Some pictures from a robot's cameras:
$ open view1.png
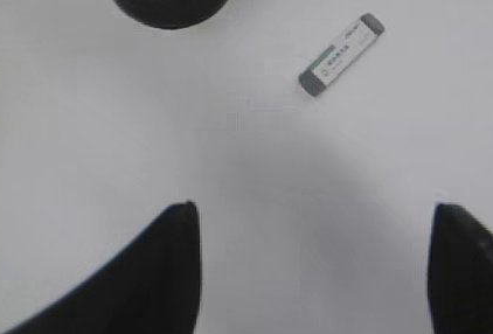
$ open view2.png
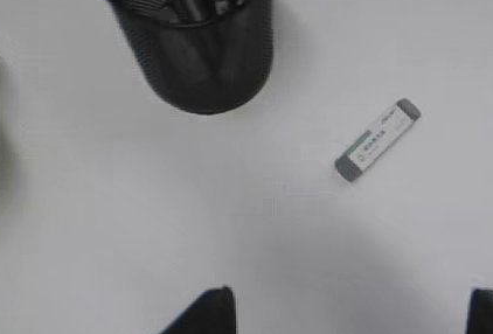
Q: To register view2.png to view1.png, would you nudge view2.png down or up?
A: Up.
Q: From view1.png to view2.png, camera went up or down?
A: Up.
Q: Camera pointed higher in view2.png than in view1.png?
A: Yes.
